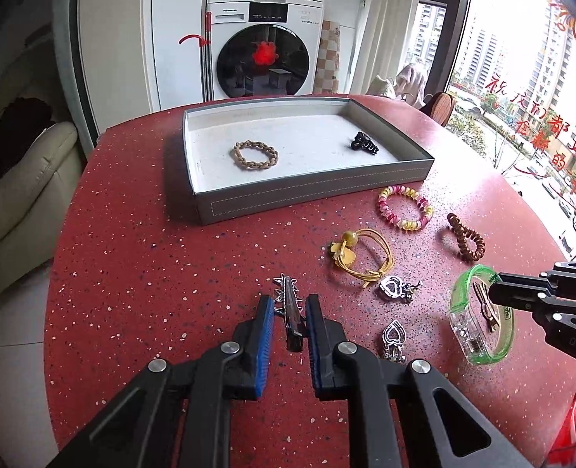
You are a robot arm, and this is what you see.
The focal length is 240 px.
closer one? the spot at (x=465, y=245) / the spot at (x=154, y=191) the spot at (x=465, y=245)
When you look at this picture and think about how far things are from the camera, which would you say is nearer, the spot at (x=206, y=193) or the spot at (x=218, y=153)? the spot at (x=206, y=193)
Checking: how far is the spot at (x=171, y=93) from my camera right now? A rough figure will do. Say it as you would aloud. ninety-eight centimetres
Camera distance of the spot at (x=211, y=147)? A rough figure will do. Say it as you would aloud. twenty-nine centimetres
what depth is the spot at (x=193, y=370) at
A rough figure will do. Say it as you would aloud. seven centimetres
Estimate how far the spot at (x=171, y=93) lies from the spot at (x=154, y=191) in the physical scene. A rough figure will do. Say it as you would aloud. one hundred eleven centimetres
